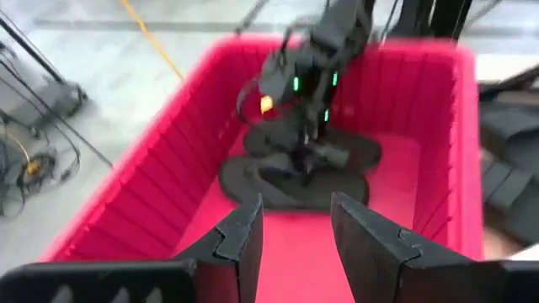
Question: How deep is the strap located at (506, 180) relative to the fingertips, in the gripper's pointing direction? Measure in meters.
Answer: Close to 0.269 meters.

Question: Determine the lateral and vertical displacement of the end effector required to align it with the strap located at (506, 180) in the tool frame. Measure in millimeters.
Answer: Move the gripper 339 millimeters to the right and 118 millimeters down.

